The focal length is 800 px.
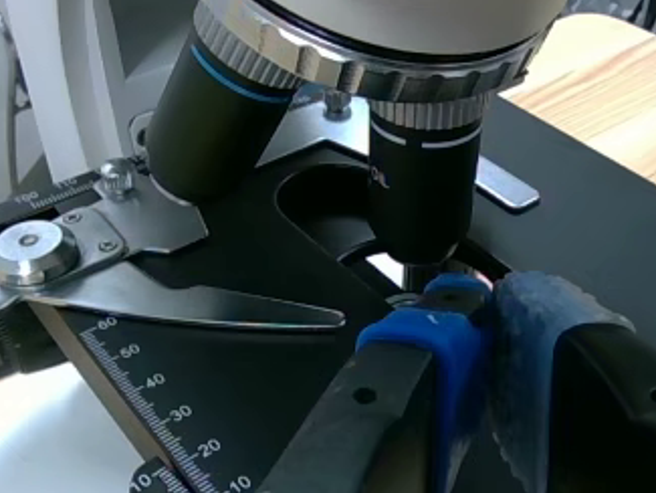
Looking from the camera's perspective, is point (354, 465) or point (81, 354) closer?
point (354, 465)

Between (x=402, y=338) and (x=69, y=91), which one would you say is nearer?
(x=402, y=338)

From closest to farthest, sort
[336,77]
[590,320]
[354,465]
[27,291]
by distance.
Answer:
[354,465]
[590,320]
[336,77]
[27,291]

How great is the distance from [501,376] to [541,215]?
0.278 feet

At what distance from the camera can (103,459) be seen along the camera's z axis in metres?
0.311

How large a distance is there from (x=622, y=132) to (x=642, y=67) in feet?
0.375

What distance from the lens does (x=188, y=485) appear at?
14.9 centimetres

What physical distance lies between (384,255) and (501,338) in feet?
0.242

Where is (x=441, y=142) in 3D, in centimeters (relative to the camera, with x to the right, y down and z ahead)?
(2.4, -2.1, 16.6)

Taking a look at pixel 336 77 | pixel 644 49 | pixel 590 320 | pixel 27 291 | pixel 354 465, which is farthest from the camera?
pixel 644 49

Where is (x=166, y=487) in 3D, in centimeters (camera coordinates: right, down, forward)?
(-3.0, 4.6, 15.0)

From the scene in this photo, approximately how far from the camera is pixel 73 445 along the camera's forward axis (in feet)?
1.040

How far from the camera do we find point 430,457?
112 mm

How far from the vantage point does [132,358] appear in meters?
0.170

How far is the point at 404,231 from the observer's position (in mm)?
185

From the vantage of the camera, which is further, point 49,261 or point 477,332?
point 49,261

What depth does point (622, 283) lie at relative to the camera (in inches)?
7.22

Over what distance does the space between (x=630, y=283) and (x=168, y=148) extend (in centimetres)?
11.4

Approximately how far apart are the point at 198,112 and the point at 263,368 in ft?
0.193

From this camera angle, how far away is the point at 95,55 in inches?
8.47

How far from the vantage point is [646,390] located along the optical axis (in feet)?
0.306

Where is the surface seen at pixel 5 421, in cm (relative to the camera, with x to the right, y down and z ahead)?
(-12.7, 7.0, 32.6)

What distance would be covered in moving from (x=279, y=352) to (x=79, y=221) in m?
0.063
